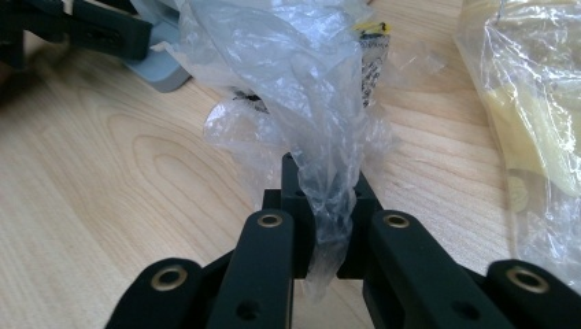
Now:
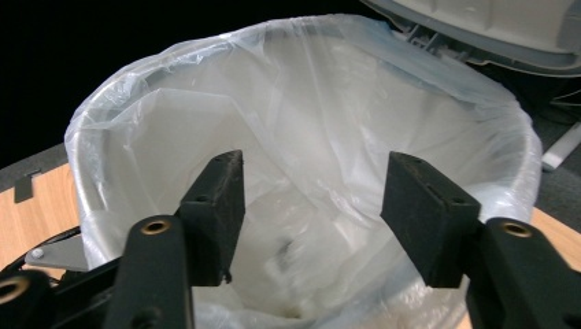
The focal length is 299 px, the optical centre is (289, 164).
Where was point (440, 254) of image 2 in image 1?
on the gripper
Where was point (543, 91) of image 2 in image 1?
out of view
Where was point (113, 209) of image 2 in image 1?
moved
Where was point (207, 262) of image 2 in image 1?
on the gripper
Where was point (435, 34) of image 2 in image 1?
out of view
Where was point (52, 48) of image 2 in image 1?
out of view
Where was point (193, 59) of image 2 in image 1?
out of view
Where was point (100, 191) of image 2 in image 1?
moved
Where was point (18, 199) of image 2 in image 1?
out of view
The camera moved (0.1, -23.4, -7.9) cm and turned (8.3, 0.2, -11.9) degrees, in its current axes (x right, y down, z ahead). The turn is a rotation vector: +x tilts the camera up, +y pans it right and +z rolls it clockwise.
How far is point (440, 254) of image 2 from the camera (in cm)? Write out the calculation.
Same point in image 1: it moves with the camera, so can't triangulate
Depth by eye ~ 7.5 cm
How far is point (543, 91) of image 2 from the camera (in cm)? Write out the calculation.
Same point in image 1: out of view, so can't triangulate
Depth by eye ~ 129.5 cm
